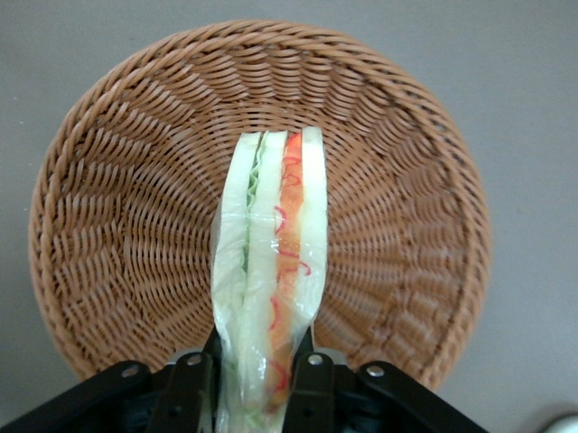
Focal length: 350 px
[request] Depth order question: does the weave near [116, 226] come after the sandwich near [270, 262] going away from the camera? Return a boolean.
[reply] true
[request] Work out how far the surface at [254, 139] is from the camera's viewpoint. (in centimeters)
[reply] About 17.1 cm.
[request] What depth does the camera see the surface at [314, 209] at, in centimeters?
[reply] About 15.3 cm from the camera.
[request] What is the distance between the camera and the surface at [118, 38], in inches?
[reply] Looks like 9.9 in.
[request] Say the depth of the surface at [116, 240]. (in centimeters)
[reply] Maybe 26.4 cm.
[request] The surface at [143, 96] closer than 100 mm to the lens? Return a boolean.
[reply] false
